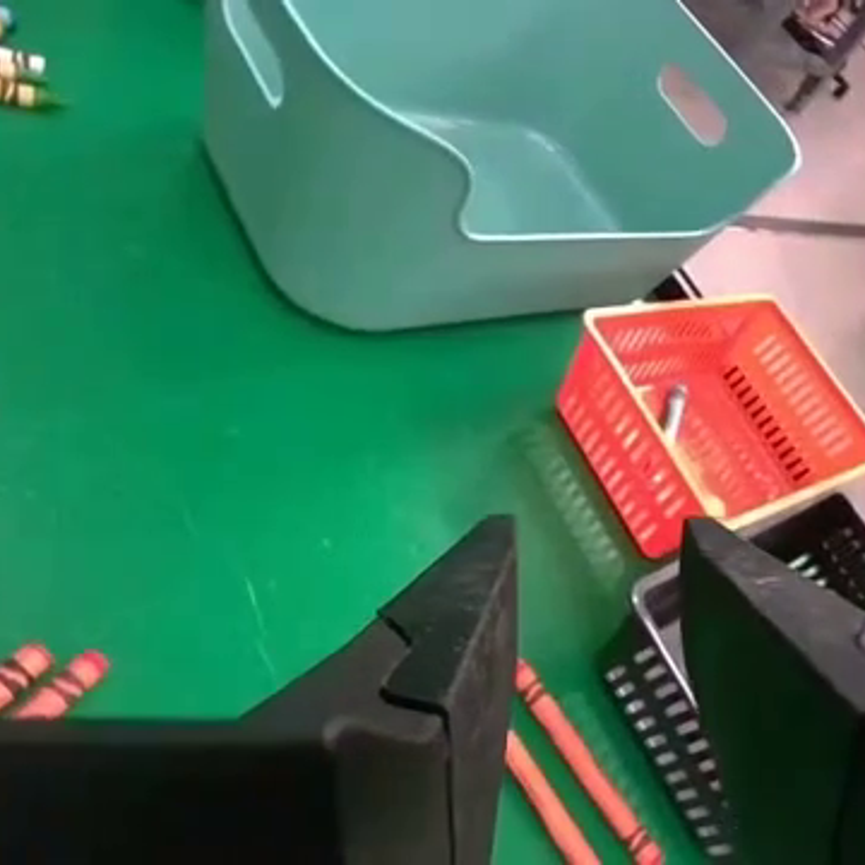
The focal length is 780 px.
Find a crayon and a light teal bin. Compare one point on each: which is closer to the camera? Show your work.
Crayon: at (549, 712), depth ~ 28.2 cm
Light teal bin: at (505, 183), depth ~ 47.3 cm
Comparison: 28.2 < 47.3
Closer to the camera: crayon
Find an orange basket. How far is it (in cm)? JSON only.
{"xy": [777, 440], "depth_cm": 43.9}
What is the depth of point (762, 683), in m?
0.08
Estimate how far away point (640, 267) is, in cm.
40.4
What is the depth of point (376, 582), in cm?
28.5
